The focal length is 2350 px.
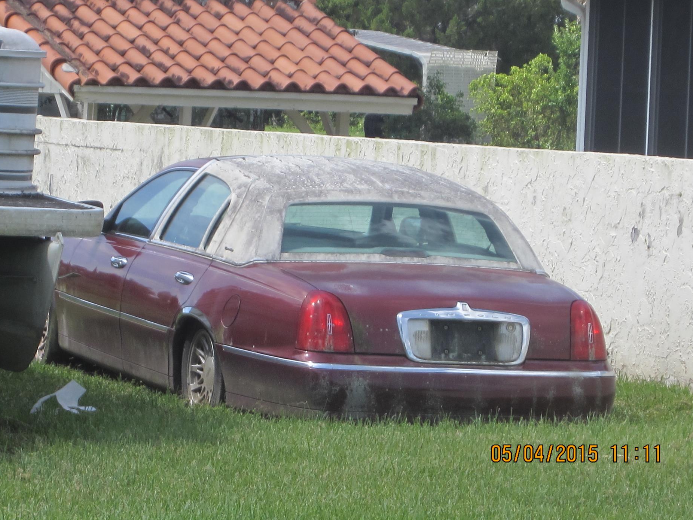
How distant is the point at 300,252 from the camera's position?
40.7ft

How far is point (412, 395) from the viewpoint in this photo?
11.2 metres

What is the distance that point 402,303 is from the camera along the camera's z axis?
37.4 feet

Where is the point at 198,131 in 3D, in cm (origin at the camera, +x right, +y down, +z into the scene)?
(-143, -125, 2277)

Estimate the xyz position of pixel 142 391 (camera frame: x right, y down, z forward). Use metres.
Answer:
(-1.17, 0.75, 13.46)

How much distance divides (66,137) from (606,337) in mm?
12117

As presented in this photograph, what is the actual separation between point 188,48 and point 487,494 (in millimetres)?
23167

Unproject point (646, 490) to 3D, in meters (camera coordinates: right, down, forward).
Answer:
(1.22, 0.94, 9.57)

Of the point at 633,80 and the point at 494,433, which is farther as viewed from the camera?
the point at 633,80

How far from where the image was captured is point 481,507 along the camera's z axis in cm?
891

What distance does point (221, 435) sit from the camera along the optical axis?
36.0 ft

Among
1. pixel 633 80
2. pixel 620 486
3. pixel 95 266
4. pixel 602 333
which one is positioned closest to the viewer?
pixel 620 486

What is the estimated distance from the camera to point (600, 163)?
16138 mm

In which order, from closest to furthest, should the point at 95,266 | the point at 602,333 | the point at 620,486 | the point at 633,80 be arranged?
the point at 620,486, the point at 602,333, the point at 95,266, the point at 633,80

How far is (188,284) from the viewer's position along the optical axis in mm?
12775

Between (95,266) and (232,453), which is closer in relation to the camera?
(232,453)

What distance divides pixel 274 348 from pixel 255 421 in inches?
14.9

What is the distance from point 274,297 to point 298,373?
0.56 metres

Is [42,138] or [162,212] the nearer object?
[162,212]

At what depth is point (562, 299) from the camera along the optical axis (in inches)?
474

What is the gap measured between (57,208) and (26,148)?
0.82m

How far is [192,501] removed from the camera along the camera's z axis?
8.92 m

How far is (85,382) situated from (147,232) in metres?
1.08
